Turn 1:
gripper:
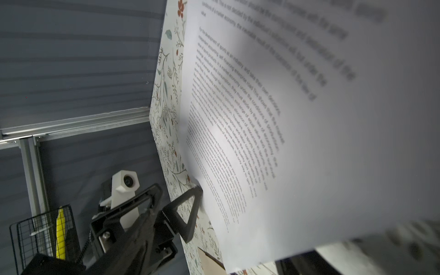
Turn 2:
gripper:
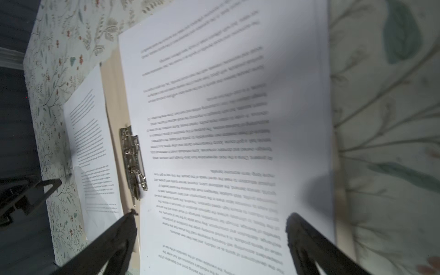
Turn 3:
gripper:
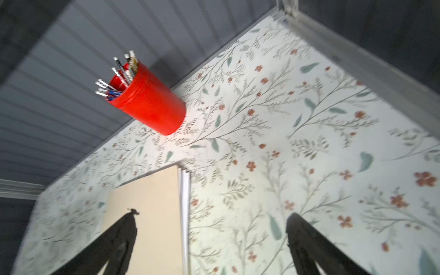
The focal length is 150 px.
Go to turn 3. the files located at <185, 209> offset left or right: left: 0.051 m
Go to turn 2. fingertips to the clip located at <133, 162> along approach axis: 0.117 m
